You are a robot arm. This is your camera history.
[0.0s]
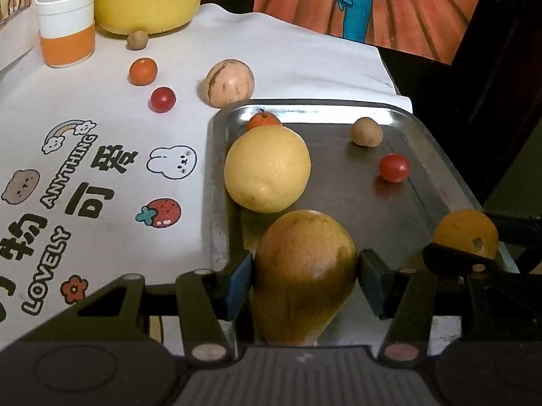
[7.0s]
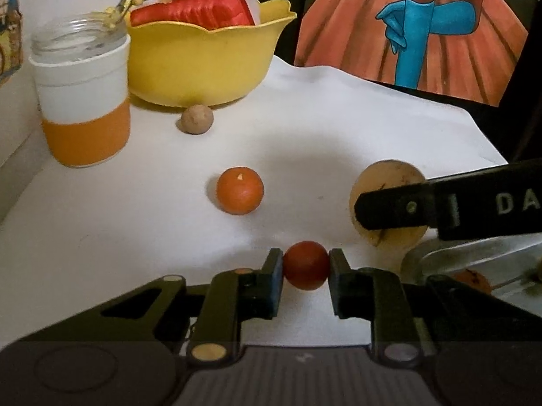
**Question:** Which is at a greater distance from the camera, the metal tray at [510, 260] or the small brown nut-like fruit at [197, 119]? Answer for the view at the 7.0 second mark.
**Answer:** Comparing how far the metal tray at [510, 260] and the small brown nut-like fruit at [197, 119] are from the camera, the farther is the small brown nut-like fruit.

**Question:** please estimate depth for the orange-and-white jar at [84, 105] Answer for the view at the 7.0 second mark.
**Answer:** The distance from the camera to the orange-and-white jar at [84, 105] is 0.190 meters.

